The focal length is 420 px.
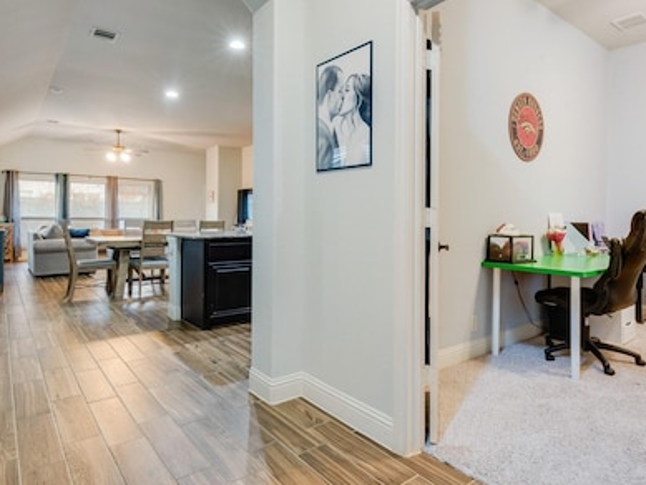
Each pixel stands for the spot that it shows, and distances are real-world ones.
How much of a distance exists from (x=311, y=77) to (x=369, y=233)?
976 millimetres

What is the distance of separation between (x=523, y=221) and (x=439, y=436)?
85.7 inches

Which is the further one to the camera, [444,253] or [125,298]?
[125,298]

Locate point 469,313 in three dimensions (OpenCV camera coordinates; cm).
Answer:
(111, 52, 309)

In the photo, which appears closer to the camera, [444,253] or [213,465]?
[213,465]

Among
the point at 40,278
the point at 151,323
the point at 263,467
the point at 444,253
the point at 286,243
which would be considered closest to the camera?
the point at 263,467

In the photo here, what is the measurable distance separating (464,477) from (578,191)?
11.1ft

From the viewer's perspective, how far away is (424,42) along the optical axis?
1812mm

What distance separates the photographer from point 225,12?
3.58m

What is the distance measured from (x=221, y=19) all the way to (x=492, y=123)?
255cm

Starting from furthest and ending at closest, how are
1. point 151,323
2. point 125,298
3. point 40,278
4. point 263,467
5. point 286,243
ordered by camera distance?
point 40,278 → point 125,298 → point 151,323 → point 286,243 → point 263,467

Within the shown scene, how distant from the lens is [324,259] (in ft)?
7.37

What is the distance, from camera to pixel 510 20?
3.22 meters

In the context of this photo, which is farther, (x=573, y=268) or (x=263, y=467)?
(x=573, y=268)

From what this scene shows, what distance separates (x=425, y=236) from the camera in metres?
1.89

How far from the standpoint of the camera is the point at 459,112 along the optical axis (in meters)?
2.94

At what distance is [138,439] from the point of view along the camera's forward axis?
2.03m

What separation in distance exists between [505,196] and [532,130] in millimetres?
716

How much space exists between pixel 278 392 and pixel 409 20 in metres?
1.99

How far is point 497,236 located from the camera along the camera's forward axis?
3.09 m

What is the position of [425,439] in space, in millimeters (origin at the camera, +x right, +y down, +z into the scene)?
(484, 897, 1942)

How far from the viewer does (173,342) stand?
3.54 metres

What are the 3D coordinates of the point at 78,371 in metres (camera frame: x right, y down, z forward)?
(-1.59, 0.84, 2.94)
